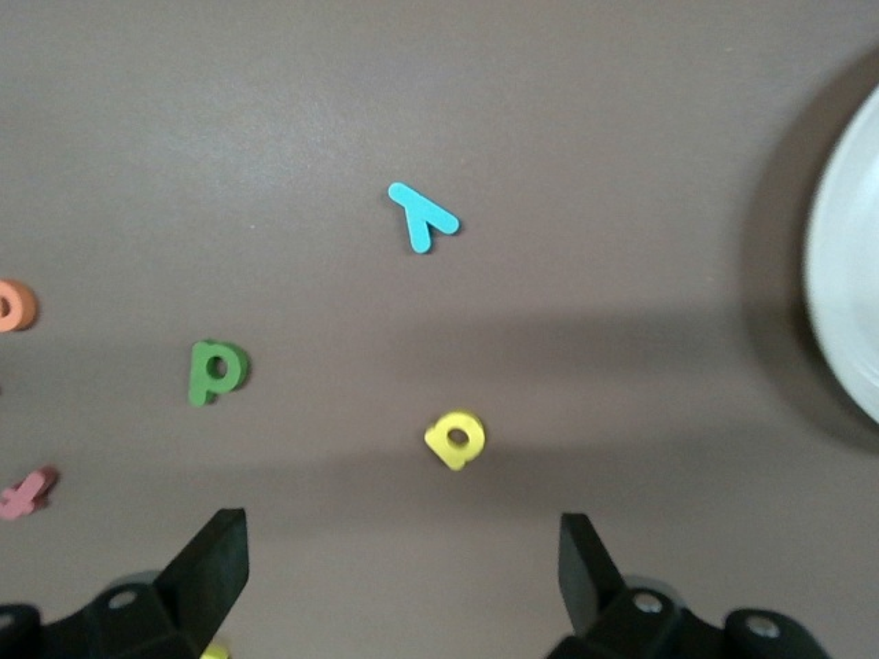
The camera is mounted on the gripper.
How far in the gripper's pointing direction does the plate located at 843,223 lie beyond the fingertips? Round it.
About 7 cm.
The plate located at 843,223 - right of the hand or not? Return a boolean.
True
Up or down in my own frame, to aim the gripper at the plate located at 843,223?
Up.
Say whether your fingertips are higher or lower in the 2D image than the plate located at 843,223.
Lower.
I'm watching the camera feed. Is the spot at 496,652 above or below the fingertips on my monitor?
Below.
